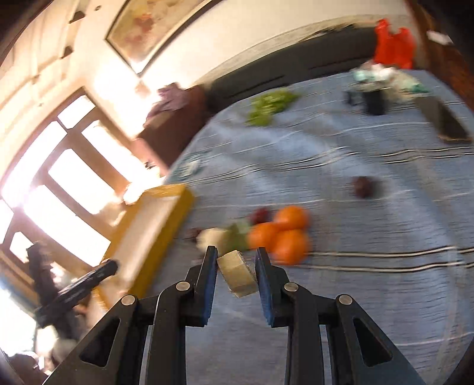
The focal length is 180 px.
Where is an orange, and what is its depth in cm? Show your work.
Location: (292, 217)
Edge pixels: (273, 219), (308, 216)
Apparent size = √((308 - 273)² + (219 - 216)²) = 35 px
Physical size ≈ 4.1 cm
Distance from the camera = focal length × physical size / apparent size = 180 × 4.1 / 35 = 21.1 cm
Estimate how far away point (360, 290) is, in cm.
12.4
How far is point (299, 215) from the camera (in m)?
0.19
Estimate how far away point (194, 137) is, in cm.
158.6
